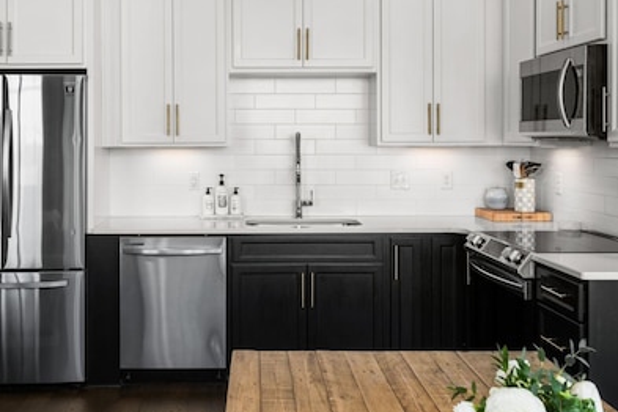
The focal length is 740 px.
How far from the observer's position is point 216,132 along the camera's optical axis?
4315mm

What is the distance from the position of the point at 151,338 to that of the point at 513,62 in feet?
8.38

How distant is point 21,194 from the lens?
3896 millimetres

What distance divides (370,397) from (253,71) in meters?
2.90

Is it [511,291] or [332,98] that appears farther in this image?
[332,98]

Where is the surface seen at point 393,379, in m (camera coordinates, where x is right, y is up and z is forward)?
(0.21, -0.43, 1.89)

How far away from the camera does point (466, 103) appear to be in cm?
446

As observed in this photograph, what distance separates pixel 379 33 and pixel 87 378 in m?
2.58

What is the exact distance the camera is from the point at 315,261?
13.5 ft

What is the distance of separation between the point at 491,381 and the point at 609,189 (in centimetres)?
237

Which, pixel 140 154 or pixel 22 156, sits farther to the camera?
pixel 140 154

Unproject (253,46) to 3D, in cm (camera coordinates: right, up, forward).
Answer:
(-32, 94, 431)

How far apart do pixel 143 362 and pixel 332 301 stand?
109 centimetres

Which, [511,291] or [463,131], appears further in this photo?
[463,131]

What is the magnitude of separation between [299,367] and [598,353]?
1.44 metres

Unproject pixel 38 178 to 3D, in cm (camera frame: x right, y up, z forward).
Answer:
(-146, 15, 391)

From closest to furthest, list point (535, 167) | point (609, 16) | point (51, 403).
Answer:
point (609, 16)
point (51, 403)
point (535, 167)

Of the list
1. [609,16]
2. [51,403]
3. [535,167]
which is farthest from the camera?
[535,167]

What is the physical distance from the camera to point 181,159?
4.63m

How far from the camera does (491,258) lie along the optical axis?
12.4 ft

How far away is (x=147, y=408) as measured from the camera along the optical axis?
3.82m

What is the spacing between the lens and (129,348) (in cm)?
407

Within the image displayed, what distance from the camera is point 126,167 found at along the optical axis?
4602mm
